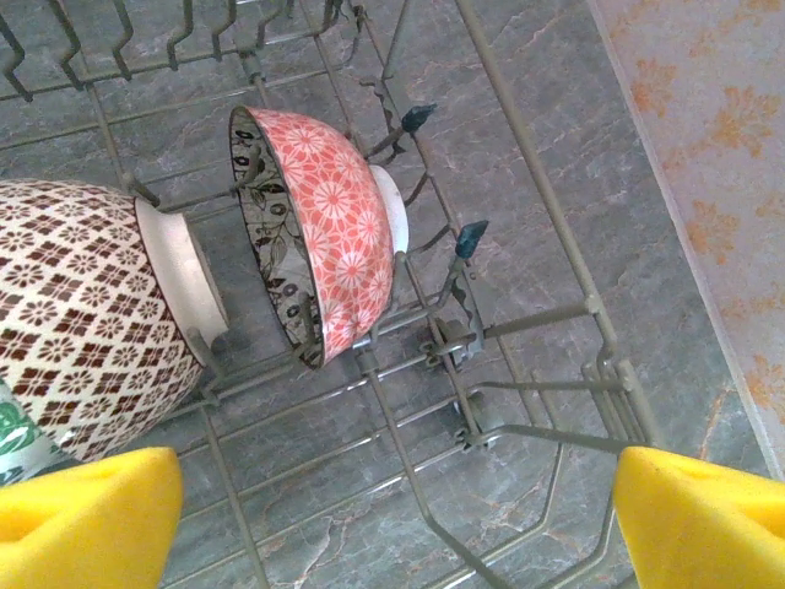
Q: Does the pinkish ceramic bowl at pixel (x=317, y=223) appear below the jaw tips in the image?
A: no
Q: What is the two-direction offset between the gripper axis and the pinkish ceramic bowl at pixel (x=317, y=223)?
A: left: 2.8cm, up: 2.1cm
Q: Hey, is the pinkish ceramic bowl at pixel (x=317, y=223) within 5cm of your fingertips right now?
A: no
